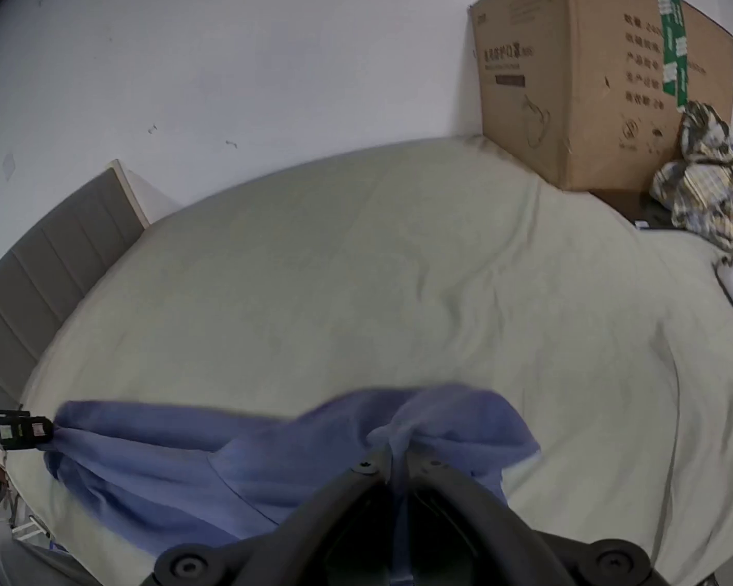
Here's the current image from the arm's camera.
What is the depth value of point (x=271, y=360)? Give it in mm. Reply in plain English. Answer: From the viewpoint of this photo, point (x=271, y=360) is 294 mm away.
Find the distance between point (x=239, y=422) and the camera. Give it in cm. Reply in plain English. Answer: From where the picture was taken, point (x=239, y=422) is about 23.7 cm away.
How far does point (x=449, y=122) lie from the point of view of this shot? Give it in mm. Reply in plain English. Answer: Point (x=449, y=122) appears at a camera distance of 927 mm.
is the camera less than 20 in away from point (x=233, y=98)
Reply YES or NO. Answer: NO.
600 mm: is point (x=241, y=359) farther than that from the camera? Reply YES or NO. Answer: NO.
